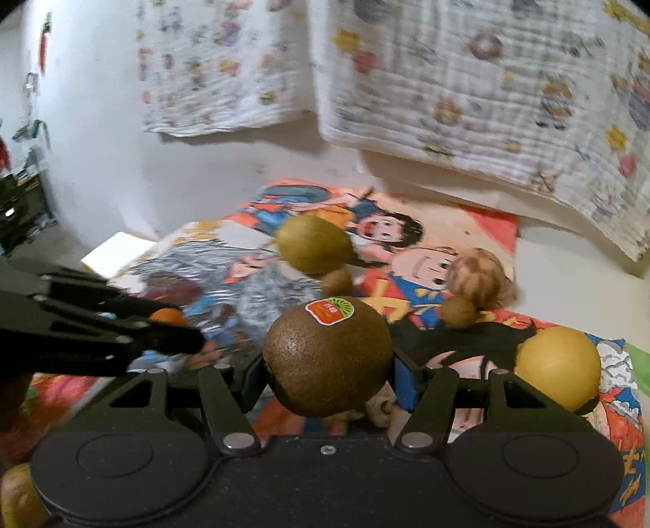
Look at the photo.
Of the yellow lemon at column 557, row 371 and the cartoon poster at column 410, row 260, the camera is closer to the yellow lemon.
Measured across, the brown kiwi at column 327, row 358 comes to 5.2 centimeters.
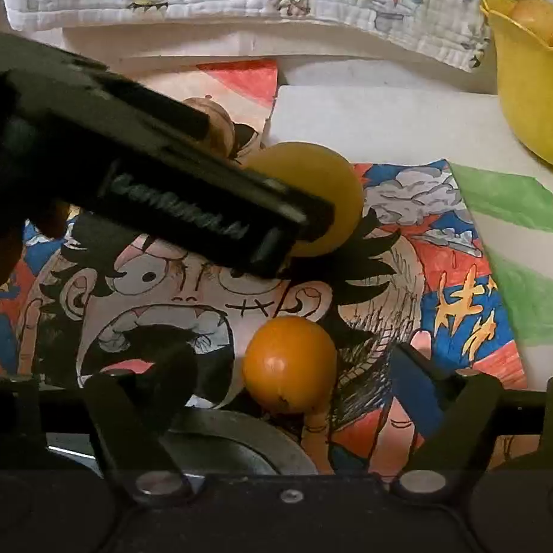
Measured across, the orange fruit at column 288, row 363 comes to 3.3 centimeters.
